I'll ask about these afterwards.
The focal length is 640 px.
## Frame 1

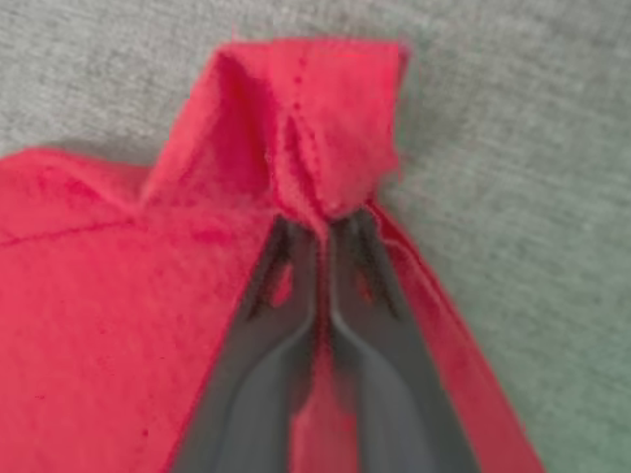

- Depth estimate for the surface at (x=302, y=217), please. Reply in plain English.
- Maybe 93 mm.
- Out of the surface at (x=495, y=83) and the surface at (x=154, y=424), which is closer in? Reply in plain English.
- The surface at (x=495, y=83) is closer to the camera.
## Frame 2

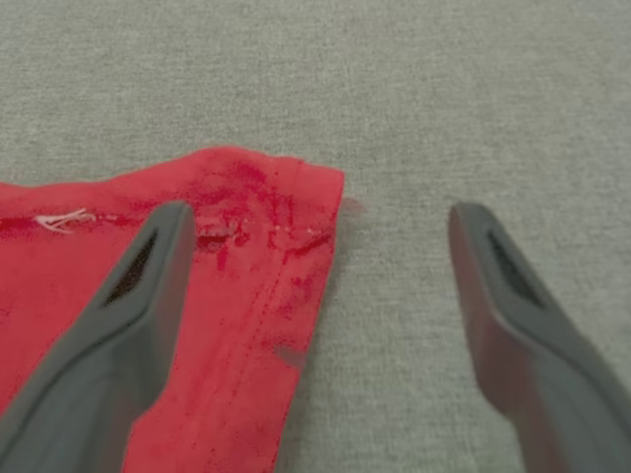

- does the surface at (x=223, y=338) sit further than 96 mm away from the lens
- yep
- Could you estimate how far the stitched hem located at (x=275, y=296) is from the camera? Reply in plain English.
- The camera is 166 mm from the stitched hem located at (x=275, y=296).
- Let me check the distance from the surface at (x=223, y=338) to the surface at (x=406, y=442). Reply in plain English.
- The distance is about 50 mm.
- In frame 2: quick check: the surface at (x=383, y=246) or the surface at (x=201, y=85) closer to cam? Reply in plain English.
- Should be the surface at (x=383, y=246).
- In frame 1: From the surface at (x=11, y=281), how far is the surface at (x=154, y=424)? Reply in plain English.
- Just about 35 mm.
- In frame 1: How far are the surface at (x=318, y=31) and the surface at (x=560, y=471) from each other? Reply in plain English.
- Roughly 74 mm.
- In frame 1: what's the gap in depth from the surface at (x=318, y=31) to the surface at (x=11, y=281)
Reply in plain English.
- 21 mm.
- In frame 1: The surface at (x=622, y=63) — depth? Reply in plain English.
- It's 83 mm away.
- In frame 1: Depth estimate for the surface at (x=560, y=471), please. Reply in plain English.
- I'd estimate 96 mm.
